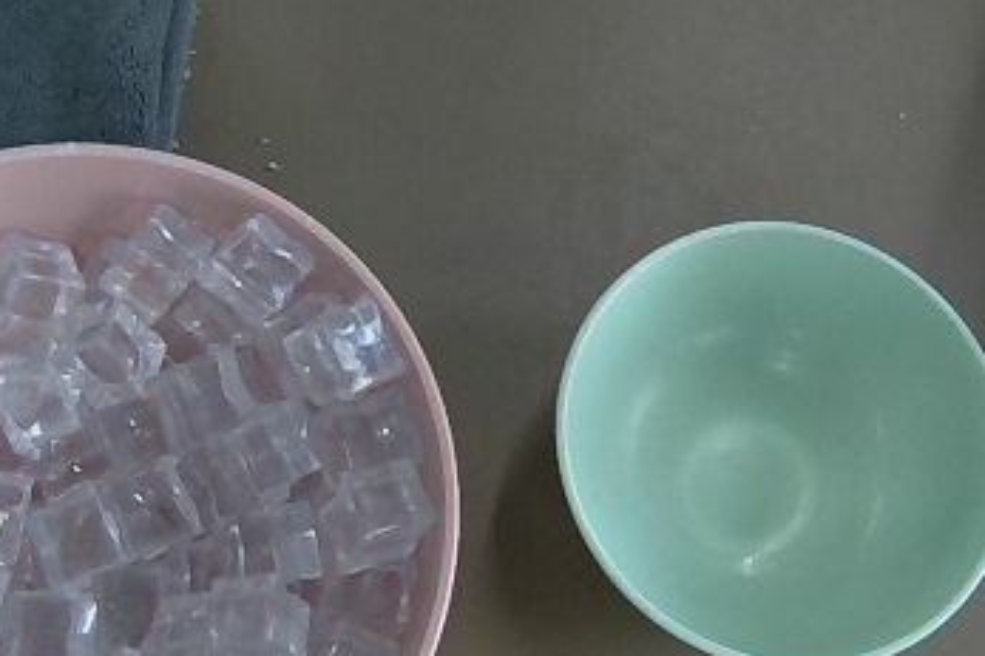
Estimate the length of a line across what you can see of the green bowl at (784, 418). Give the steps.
Actual size ≈ 13.3 cm
Edges: (618, 281), (949, 613)
Apparent size = √((949 - 618)² + (613 - 281)²) = 469 px
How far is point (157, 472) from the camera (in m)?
0.372
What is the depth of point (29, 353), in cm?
37.2
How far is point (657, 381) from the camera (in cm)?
41.9
